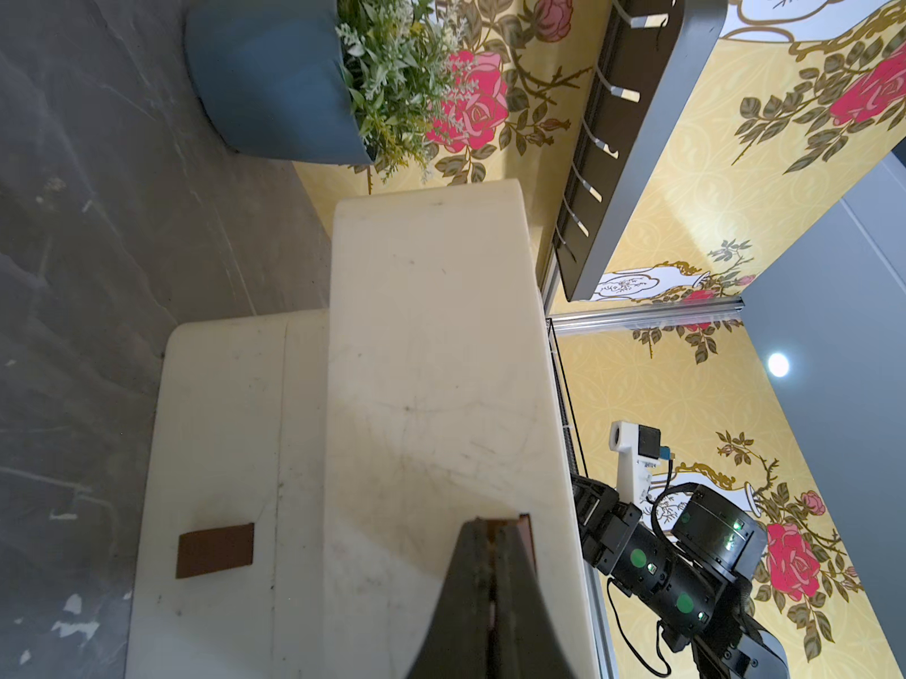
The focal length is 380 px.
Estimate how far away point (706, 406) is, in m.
0.897
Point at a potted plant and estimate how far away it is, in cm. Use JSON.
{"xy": [323, 81], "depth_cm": 28.2}
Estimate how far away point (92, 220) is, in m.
0.204
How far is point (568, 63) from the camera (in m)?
0.451
